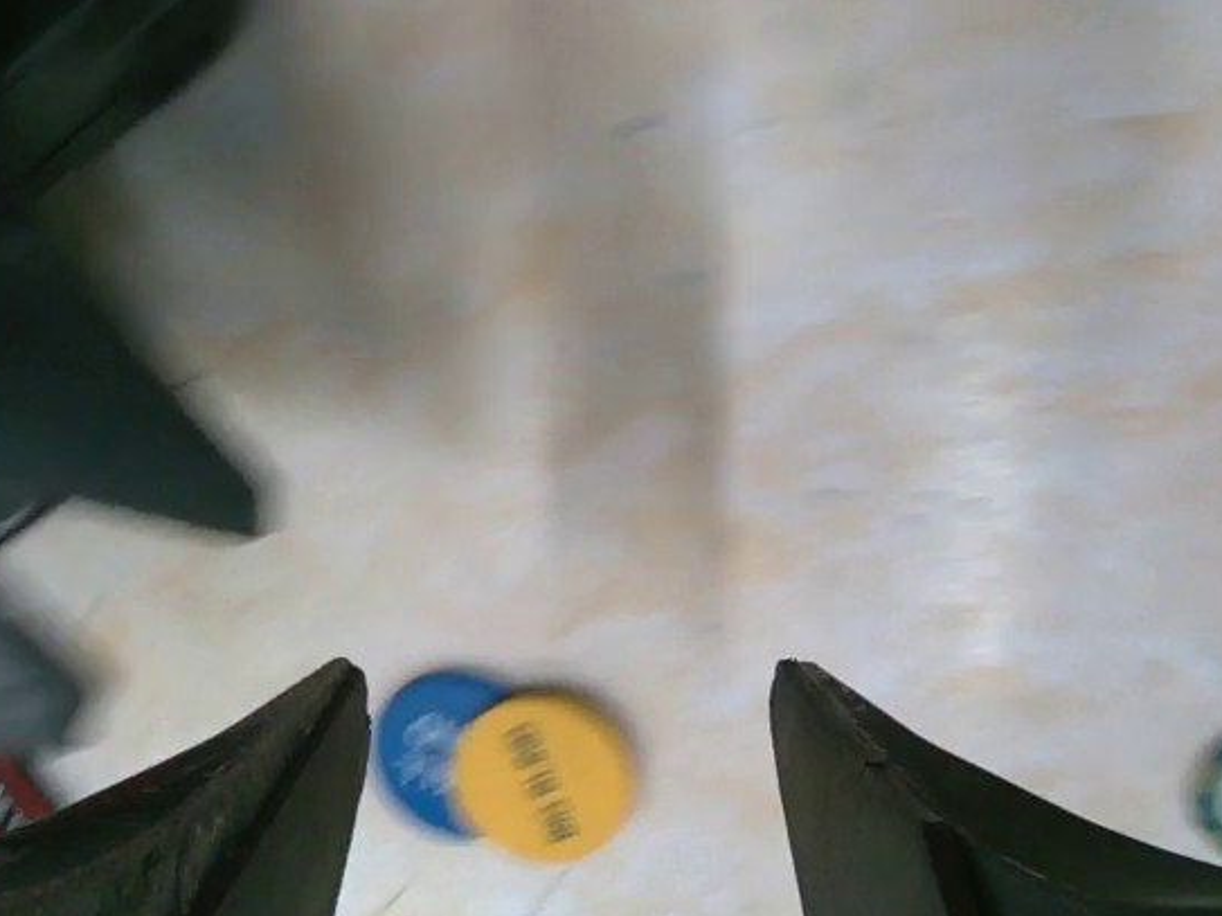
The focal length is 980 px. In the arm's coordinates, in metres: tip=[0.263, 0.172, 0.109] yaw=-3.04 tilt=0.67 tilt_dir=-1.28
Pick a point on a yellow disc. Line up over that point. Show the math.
Yellow disc: at (543, 757)
Where the gripper would land: (640, 548)
Gap right in the picture ~ -0.024 m
Gap up in the picture ~ -0.056 m
Picture right, in the arm's axes = (cos(yaw), sin(yaw)) = (cos(-3.04), sin(-3.04)) = (-0.995, -0.101)
Picture up, in the arm's axes = (-sin(yaw), cos(yaw)) = (0.101, -0.995)
Move = gap right * picture right + gap up * picture up = -0.024 * (-0.995, -0.101) + (-0.056) * (0.101, -0.995) = (0.018, 0.058) m
New position = tip + move = (0.263, 0.172) + (0.018, 0.058) = (0.281, 0.230) m
Distance to move = sqrt(0.018**2 + 0.058**2) = 0.061 m
Lined up to begin with (within 0.02 m)? 0.061 >= 0.02, so no
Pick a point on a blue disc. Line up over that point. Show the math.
Blue disc: at (437, 701)
Where the gripper would land: (640, 548)
Gap right in the picture ~ -0.053 m
Gap up in the picture ~ -0.043 m
Picture right, in the arm's axes = (cos(yaw), sin(yaw)) = (cos(-3.04), sin(-3.04)) = (-0.995, -0.101)
Picture up, in the arm's axes = (-sin(yaw), cos(yaw)) = (0.101, -0.995)
Move = gap right * picture right + gap up * picture up = -0.053 * (-0.995, -0.101) + (-0.043) * (0.101, -0.995) = (0.048, 0.048) m
New position = tip + move = (0.263, 0.172) + (0.048, 0.048) = (0.311, 0.220) m
Distance to move = sqrt(0.048**2 + 0.048**2) = 0.068 m
Lined up to begin with (within 0.02 m)? 0.068 >= 0.02, so no
